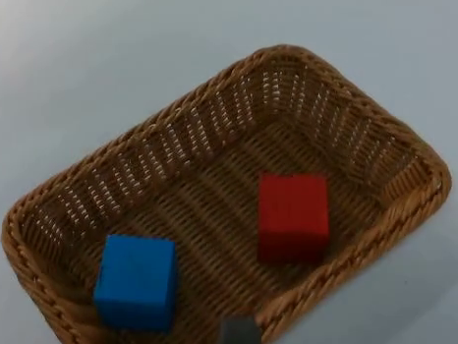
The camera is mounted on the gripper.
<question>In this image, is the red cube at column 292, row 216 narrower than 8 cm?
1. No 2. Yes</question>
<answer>2</answer>
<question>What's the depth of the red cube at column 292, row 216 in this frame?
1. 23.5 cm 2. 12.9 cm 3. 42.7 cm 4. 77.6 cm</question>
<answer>3</answer>
